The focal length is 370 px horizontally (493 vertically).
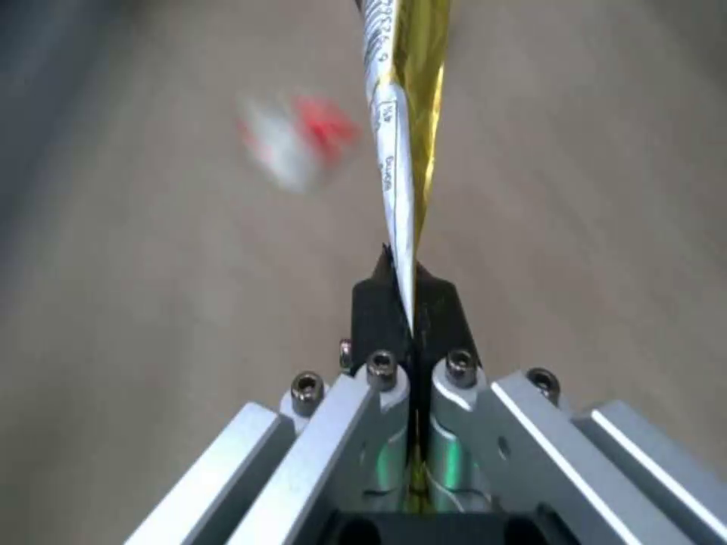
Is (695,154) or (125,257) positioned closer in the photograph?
(695,154)

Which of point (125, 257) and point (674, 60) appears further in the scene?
point (125, 257)

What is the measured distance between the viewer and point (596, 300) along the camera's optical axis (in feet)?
1.07

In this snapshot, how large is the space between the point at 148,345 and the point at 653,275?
1.772 ft

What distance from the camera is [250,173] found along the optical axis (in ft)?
1.72

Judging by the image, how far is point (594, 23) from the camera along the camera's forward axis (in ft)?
1.48

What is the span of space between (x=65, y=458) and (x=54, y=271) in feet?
0.84

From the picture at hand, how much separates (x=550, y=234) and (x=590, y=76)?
17.3 cm

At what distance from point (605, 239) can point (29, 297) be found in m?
0.77

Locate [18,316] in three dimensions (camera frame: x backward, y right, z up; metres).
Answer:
(-0.547, -0.516, -0.046)

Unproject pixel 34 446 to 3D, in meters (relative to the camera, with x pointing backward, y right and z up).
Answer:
(-0.441, -0.396, -0.154)

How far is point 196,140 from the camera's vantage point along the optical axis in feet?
1.95

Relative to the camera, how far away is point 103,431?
0.42 m

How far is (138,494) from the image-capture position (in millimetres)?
379

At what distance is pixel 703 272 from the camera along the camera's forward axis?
12.26 inches

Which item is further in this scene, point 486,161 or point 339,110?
point 339,110

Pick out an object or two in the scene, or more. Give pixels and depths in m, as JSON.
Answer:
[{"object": "gold wrapper", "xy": [405, 113], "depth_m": 0.117}]

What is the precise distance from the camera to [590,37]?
44.5 centimetres
